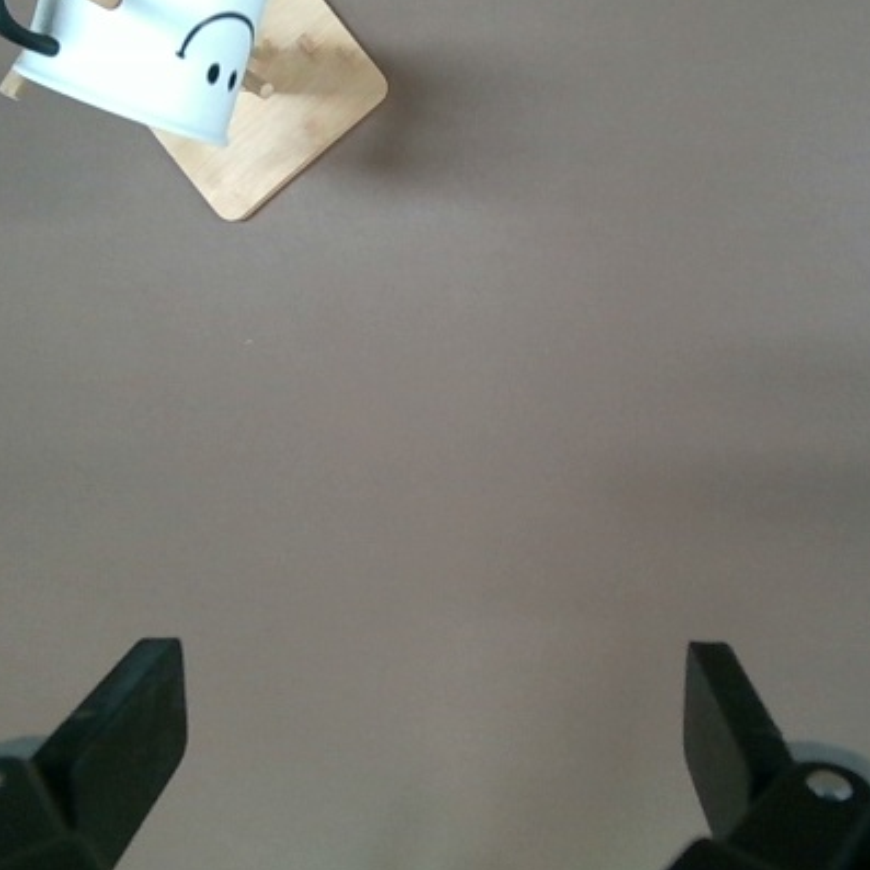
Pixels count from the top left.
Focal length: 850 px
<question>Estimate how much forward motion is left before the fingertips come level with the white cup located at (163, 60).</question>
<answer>~192 millimetres</answer>
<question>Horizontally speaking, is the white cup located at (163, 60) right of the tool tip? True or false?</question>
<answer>false</answer>
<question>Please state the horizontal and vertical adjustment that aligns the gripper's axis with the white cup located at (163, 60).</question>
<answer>122 millimetres left and 170 millimetres up</answer>
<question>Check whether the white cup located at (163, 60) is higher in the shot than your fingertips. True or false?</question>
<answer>true</answer>
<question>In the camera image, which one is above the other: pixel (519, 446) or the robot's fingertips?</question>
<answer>pixel (519, 446)</answer>
